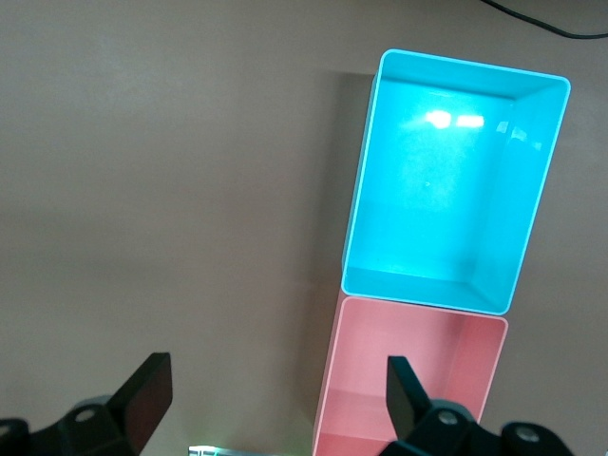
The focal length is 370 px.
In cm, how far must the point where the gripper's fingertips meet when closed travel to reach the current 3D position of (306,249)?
43.5

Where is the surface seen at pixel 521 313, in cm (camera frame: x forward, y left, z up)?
(62.1, -36.6, -14.2)

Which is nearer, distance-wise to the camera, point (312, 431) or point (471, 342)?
point (471, 342)

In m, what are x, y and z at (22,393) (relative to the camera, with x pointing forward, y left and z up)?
(0.651, 0.507, -0.293)

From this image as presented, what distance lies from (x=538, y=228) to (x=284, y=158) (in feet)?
1.392

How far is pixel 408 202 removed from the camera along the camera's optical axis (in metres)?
0.585

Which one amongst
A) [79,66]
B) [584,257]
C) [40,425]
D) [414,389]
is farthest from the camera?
[40,425]

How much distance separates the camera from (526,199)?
1.640 feet

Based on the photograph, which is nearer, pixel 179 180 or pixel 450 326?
pixel 179 180

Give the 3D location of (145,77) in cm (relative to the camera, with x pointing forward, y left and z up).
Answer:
(54.3, 23.9, 22.6)

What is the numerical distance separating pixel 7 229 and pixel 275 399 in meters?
0.530

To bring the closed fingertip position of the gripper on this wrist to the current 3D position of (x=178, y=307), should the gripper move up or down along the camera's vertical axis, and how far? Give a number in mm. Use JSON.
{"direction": "down", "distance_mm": 71}

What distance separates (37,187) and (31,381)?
0.348 m

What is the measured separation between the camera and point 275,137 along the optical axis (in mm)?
561

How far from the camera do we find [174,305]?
24.28 inches

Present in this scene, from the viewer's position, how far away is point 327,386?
546 millimetres

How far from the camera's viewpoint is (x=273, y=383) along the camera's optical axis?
648mm

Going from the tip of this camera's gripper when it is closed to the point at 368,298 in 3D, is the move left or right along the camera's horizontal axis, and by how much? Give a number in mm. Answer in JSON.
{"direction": "right", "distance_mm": 95}

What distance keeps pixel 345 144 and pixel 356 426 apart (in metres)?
0.498

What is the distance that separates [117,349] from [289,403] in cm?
31.6

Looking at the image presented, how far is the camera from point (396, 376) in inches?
5.11

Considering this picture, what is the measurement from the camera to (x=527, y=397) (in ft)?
2.148

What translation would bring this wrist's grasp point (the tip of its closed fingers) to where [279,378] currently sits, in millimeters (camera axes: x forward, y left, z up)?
(482, 36, -203)

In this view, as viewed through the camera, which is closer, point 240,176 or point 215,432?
point 240,176

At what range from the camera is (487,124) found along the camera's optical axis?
1.839 ft

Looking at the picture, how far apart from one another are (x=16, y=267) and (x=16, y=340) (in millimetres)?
134

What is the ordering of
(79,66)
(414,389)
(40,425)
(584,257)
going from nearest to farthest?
(414,389) < (79,66) < (584,257) < (40,425)
